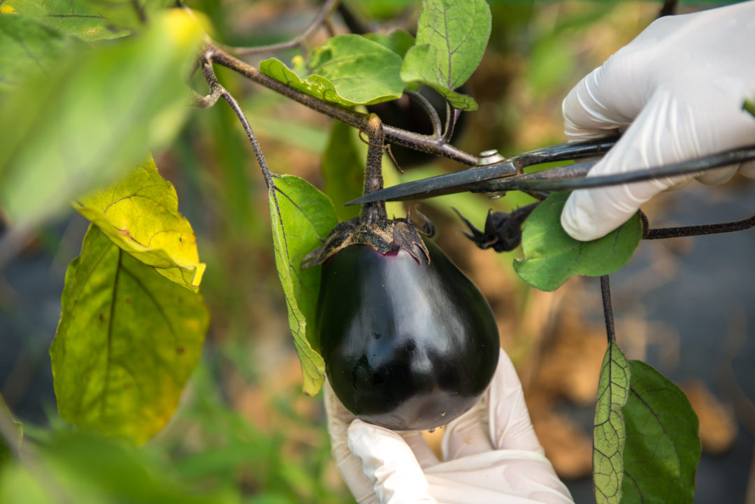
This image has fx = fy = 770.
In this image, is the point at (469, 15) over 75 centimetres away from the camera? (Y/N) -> N.
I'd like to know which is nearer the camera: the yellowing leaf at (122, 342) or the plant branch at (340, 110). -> The plant branch.
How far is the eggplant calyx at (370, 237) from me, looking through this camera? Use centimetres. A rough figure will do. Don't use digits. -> Thirty-six centimetres.
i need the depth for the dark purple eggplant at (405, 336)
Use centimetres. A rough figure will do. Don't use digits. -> Thirty-five centimetres.
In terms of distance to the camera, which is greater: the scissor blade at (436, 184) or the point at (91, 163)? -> The scissor blade at (436, 184).
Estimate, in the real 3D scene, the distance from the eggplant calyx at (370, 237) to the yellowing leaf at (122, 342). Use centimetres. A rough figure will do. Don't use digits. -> Fifteen centimetres.
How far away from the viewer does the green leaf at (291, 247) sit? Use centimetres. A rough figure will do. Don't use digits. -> Thirty-six centimetres.
